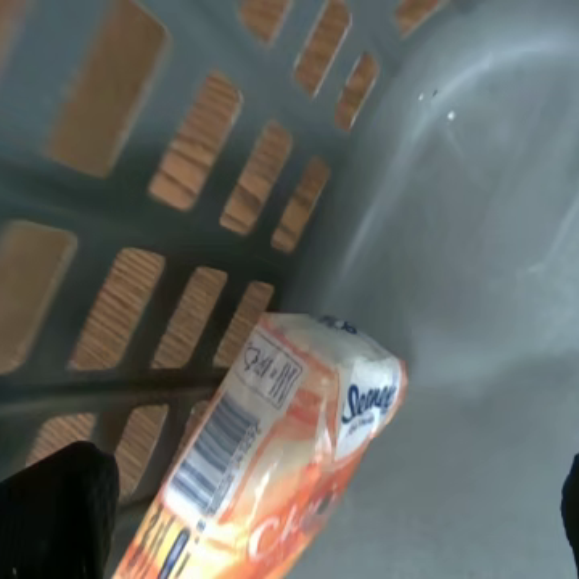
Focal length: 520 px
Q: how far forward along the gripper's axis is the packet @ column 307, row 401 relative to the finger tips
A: The approach depth from the fingertips to the packet @ column 307, row 401 is about 0.7 in.
